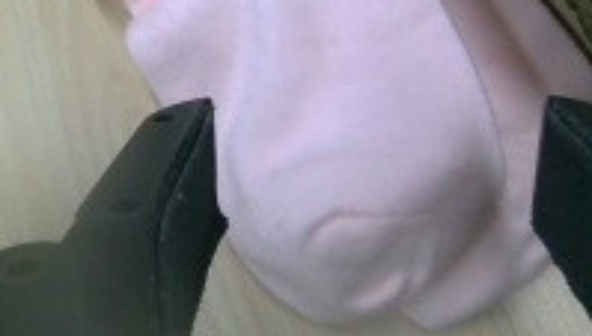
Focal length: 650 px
nearer to lens (the spot at pixel x=144, y=150 / the spot at pixel x=328, y=7):
The spot at pixel x=144, y=150.
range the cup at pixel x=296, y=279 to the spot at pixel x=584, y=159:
Not in view.
point-to-point distance the spot at pixel x=209, y=19–the spot at pixel x=55, y=96:
2.6 in.
pixel of the pink sock:
x=346, y=75
